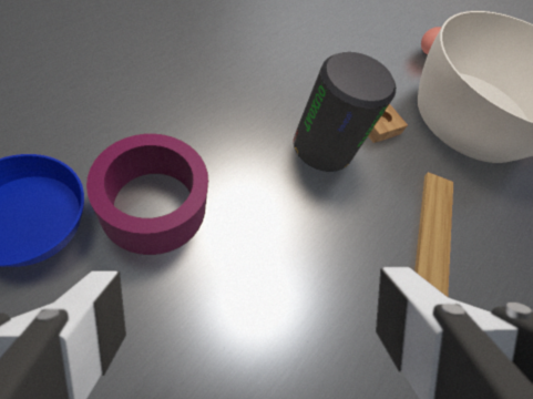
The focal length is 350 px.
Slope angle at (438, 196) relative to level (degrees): 0
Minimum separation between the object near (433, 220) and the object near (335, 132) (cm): 9.0
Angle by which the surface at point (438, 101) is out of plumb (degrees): 15
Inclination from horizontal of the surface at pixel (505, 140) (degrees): 78
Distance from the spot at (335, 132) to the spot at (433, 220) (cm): 15.2
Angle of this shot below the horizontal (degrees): 58
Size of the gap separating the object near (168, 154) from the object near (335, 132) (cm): 11.8
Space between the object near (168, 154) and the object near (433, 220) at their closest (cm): 21.5
